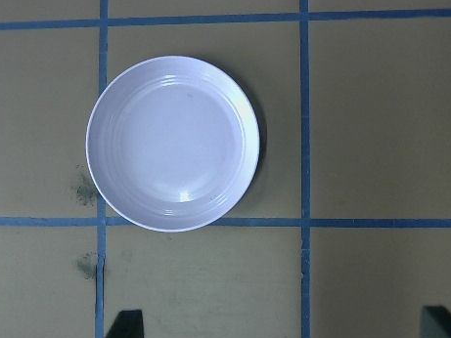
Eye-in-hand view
Q1. what depth is the plate at
Tell me briefly.
A1. Roughly 20.6 inches.

Q2. What's the minimum gripper opening that fits around the plate? Tell me briefly.
A2. About 7.6 inches across.

